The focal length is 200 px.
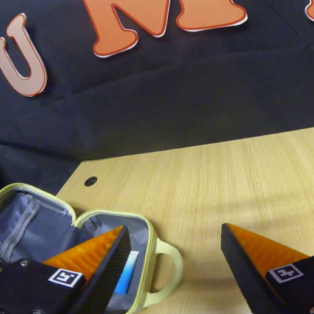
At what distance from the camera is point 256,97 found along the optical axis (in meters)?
0.405

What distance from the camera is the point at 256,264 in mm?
82

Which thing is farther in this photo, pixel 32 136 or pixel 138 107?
pixel 32 136

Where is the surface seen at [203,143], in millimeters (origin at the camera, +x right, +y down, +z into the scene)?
(136, -43, 555)

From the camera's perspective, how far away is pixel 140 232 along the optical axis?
0.377 metres

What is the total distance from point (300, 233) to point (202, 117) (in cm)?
38.8

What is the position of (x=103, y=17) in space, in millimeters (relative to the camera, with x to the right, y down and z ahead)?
(-124, -339, 307)

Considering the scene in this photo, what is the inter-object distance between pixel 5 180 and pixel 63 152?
334 millimetres

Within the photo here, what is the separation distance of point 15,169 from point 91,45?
0.635m

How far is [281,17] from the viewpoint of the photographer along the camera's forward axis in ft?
0.770

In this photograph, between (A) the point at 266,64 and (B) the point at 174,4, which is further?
(A) the point at 266,64

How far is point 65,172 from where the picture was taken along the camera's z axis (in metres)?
0.745

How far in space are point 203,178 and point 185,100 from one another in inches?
8.84

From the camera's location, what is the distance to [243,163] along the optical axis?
45.7 cm

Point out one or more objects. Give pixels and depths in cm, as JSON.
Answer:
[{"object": "white-and-blue tube", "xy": [127, 279], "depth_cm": 28.1}, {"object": "table", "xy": [265, 187], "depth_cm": 37.6}]

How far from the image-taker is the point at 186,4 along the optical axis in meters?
0.264

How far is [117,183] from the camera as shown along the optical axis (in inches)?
22.42

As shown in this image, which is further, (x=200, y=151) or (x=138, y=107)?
(x=200, y=151)
